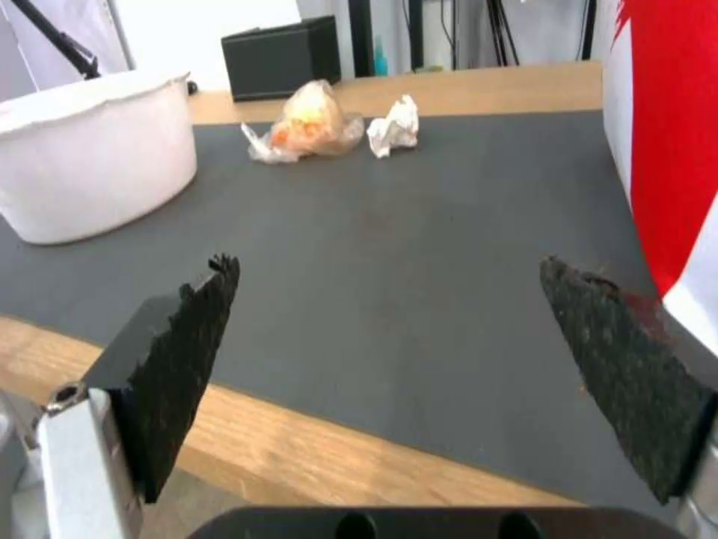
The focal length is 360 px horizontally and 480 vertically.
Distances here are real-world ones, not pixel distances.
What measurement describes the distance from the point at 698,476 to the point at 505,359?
129 mm

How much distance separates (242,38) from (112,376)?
754 millimetres

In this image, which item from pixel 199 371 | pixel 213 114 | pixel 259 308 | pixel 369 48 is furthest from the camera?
pixel 369 48

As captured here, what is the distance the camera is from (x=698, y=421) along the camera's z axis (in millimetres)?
71

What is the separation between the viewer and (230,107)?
74.4 cm

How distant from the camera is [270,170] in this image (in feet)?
1.399

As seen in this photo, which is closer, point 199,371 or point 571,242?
point 199,371

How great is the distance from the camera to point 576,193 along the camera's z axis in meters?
0.306

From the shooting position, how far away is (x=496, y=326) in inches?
8.56

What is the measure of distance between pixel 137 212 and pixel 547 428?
1.319 ft

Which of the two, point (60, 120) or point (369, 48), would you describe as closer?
point (60, 120)

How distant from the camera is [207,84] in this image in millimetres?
929

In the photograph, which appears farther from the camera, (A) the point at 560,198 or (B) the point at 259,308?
(A) the point at 560,198

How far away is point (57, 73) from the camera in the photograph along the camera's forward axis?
3.488 feet

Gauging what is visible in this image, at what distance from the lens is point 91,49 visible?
961 mm

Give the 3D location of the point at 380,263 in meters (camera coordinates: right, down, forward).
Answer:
(0.015, -0.003, 0.272)

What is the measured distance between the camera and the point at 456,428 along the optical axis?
0.174 m

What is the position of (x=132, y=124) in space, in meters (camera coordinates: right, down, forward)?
(-0.226, -0.107, 0.356)

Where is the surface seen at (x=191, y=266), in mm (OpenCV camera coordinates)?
(-138, -2, 297)

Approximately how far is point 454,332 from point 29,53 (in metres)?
1.426

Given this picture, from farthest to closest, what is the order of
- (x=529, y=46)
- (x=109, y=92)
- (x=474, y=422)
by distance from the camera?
(x=529, y=46)
(x=109, y=92)
(x=474, y=422)

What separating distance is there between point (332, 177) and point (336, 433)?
9.60 inches

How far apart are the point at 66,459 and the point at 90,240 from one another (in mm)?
380
